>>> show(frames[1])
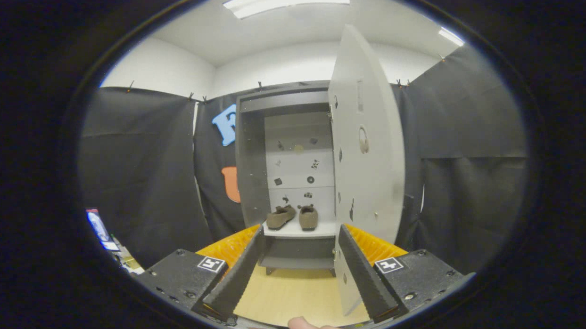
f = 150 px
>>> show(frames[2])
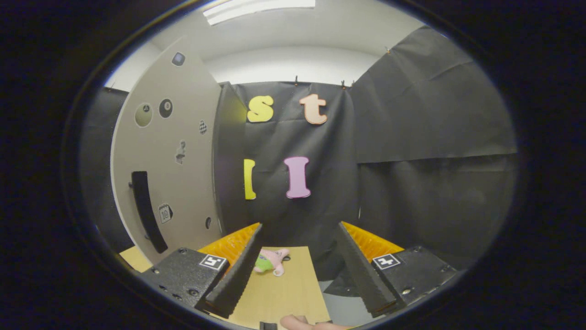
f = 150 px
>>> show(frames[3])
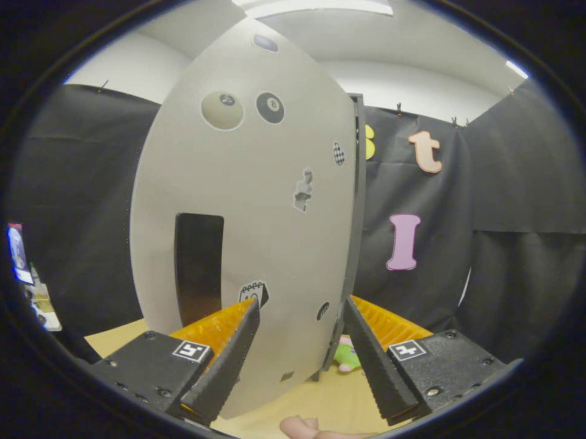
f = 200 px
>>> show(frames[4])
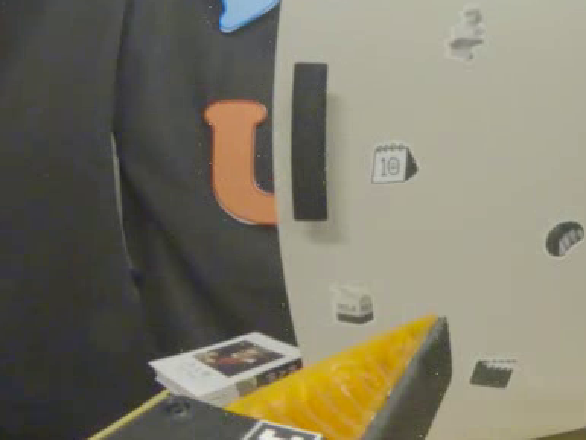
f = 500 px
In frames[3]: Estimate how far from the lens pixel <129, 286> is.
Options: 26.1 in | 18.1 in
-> 18.1 in
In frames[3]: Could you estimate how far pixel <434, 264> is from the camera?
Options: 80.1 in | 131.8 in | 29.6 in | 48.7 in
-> 29.6 in
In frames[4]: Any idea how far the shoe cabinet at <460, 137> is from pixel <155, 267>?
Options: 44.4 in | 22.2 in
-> 44.4 in
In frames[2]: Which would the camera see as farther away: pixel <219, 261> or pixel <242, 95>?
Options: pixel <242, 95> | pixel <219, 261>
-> pixel <242, 95>
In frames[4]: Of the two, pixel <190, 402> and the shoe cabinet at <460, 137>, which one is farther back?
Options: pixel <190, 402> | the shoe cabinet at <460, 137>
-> the shoe cabinet at <460, 137>
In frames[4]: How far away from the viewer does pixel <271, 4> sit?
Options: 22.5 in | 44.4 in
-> 44.4 in
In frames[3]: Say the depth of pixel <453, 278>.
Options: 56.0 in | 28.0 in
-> 28.0 in
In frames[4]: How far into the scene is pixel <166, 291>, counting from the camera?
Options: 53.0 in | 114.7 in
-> 53.0 in
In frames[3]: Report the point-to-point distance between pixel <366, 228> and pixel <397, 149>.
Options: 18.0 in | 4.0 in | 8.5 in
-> 18.0 in
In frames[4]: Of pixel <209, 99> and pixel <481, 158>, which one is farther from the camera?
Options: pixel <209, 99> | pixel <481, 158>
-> pixel <209, 99>
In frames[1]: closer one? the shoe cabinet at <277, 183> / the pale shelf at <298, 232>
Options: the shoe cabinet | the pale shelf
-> the pale shelf
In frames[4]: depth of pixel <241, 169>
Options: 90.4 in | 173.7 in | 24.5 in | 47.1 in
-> 47.1 in
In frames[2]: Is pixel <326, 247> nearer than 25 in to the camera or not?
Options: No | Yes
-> No
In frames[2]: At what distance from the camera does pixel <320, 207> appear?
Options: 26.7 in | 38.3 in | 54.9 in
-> 38.3 in
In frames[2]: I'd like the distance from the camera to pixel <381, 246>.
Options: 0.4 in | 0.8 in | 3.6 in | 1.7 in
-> 3.6 in
